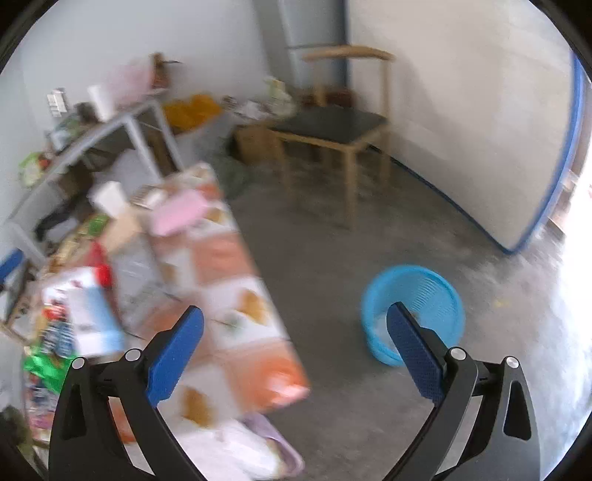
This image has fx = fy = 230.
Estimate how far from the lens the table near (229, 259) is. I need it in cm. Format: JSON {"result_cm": 31.5}
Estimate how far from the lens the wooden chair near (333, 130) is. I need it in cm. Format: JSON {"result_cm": 73.1}
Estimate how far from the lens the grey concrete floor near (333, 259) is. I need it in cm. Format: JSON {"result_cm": 87.4}
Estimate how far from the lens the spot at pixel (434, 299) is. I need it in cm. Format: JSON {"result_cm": 51.8}
